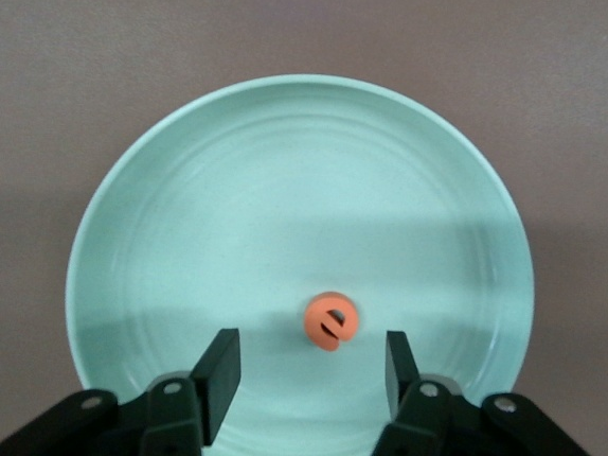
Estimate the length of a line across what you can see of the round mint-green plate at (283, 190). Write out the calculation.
Real span ≈ 19.3 cm
Opposite edges: (69, 265), (531, 265)
Span in pixels = 531 - 69 = 462 px
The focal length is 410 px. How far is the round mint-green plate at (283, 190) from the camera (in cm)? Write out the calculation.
Depth = focal length × real span / span in pixels = 410 × 19.3 / 462 = 17.1 cm
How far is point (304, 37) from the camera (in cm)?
18.5
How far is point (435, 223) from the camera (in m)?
0.191
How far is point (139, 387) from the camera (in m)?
0.186
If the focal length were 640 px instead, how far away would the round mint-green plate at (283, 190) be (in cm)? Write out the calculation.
Depth = focal length × real span / span in pixels = 640 × 19.3 / 462 = 26.7 cm
